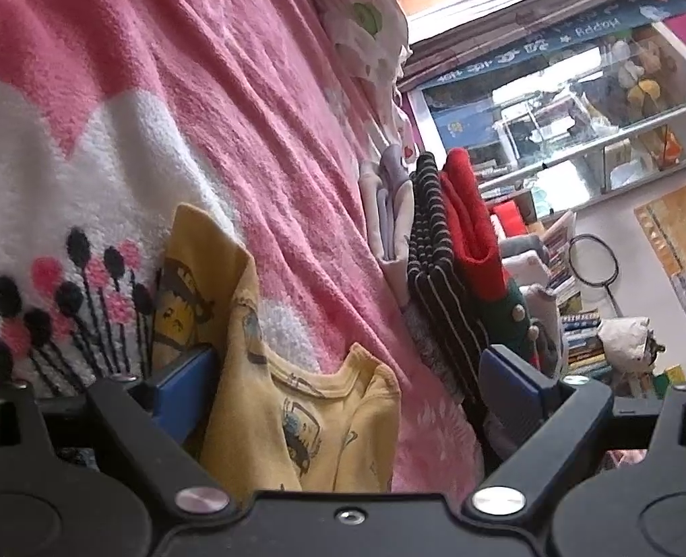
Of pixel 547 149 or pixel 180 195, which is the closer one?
pixel 180 195

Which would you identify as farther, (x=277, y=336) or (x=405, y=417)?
(x=405, y=417)

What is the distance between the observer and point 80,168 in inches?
5.06

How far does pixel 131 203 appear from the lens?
14.7cm

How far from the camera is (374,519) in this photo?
0.200ft

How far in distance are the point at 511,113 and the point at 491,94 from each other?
12.7 centimetres

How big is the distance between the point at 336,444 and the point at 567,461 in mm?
161

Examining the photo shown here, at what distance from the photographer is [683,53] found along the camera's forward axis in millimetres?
1602

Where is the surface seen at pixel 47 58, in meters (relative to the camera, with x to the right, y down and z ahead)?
(-0.089, -0.064, 0.121)

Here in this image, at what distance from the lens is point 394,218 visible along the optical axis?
1.439ft

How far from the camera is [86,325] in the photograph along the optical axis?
0.119 meters

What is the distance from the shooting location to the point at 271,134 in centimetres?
26.4

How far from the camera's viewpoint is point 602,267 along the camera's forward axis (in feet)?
5.712

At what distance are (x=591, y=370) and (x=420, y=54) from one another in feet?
4.905

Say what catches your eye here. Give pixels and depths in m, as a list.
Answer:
- small yellow garment (275, 410): 0.159 m

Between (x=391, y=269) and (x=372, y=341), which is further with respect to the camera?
(x=391, y=269)

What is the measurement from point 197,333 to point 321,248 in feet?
0.488

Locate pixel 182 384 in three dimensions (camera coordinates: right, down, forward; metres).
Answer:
(-0.039, 0.026, 0.116)
